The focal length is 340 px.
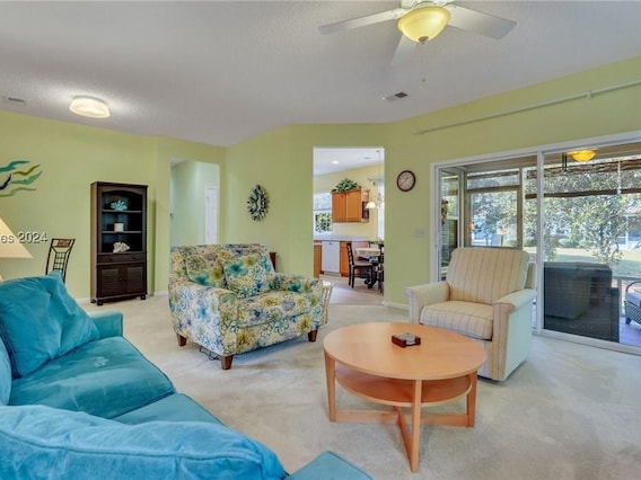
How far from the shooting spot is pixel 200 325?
2.81m

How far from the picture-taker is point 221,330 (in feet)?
8.54

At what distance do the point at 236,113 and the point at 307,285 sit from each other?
2.72m

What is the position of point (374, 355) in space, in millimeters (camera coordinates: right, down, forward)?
(290, 625, 1827)

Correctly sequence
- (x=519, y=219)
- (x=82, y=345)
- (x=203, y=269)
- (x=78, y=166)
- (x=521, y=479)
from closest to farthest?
(x=521, y=479)
(x=82, y=345)
(x=203, y=269)
(x=519, y=219)
(x=78, y=166)

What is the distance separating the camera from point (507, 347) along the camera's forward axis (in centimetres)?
235

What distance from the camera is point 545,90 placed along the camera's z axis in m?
3.55

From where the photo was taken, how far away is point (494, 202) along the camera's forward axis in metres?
4.09

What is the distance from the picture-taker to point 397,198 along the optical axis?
484 centimetres

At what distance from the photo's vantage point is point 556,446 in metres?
1.71

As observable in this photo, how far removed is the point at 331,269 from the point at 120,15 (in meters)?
6.81

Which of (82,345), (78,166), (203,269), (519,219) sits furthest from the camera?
(78,166)

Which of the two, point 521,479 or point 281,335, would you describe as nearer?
point 521,479

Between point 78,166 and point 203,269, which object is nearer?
point 203,269

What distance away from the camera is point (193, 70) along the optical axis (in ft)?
11.0

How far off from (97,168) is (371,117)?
426cm

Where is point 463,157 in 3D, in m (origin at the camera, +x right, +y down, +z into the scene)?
(1.77, -1.03, 4.18)

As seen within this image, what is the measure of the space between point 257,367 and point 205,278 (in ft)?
3.19

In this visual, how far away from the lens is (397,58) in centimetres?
252

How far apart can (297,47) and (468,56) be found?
156 centimetres

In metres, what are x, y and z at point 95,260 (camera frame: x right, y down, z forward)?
(-3.28, 0.31, 4.93)

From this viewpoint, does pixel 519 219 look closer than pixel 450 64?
No

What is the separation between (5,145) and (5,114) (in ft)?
1.36
